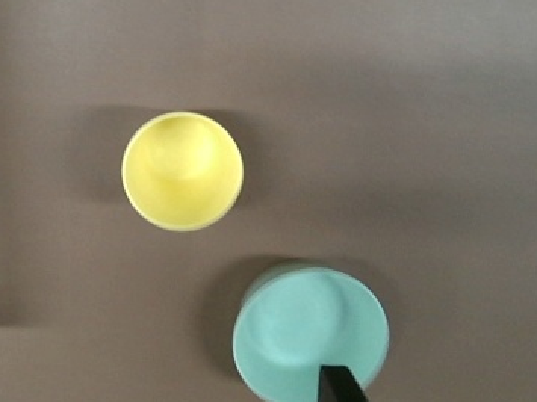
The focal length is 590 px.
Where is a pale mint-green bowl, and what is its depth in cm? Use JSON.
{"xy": [307, 316], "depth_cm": 48.7}
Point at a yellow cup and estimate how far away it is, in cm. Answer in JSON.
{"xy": [183, 160], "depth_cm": 44.8}
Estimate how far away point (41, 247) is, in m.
0.467
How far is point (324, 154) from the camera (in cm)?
45.6
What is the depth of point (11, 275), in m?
0.472
